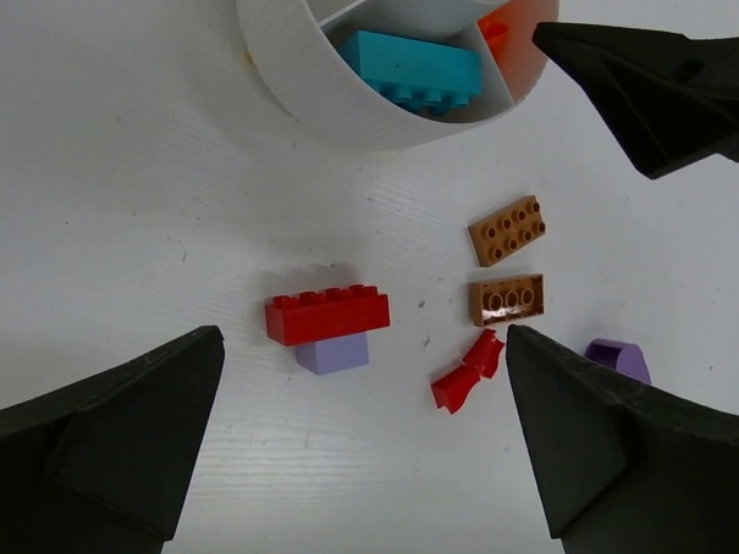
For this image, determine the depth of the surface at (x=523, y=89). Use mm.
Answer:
Around 234 millimeters.
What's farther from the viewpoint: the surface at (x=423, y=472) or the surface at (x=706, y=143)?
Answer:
The surface at (x=423, y=472).
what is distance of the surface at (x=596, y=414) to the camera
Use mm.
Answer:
Around 87 millimeters.
